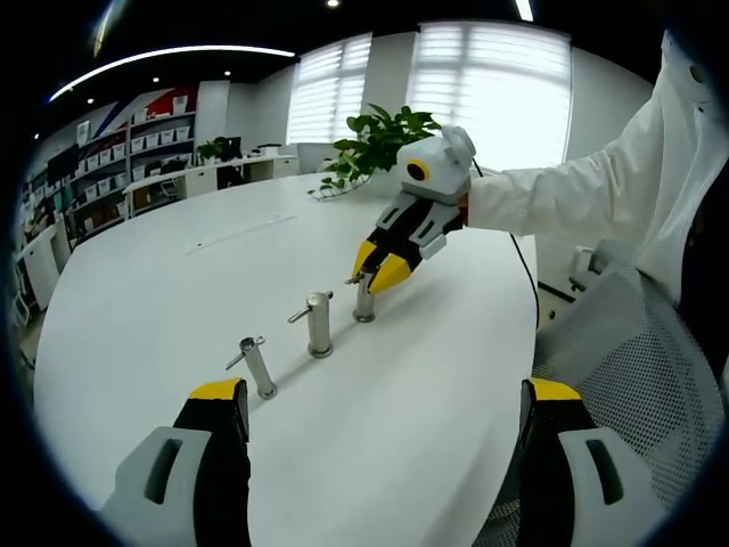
Operator: Could you figure out which of point (x=399, y=83) and point (x=535, y=186) is farther away?
Robot: Point (x=399, y=83).
Operator: Based on this photo, what's the distance between point (x=474, y=154) and point (x=312, y=415)?
Robot: 11.3 inches.
Operator: Along the viewing direction, how far away is point (x=312, y=415)?
Robot: 6.8 inches.
Operator: Find the depth of point (x=474, y=154).
Robot: 8.3 inches.
Operator: What distance separates point (x=324, y=150) from the camera?
Robot: 62.6 inches.
Operator: I need to know which of point (x=393, y=438) and point (x=553, y=140) is farther from the camera.
Robot: Point (x=553, y=140).
Operator: For the log: distance between point (x=553, y=140) and point (x=393, y=438)?
Robot: 101.3 inches.
Operator: What's the 3D distance point (x=535, y=186) to point (x=399, y=83)?
Robot: 110.8 inches.
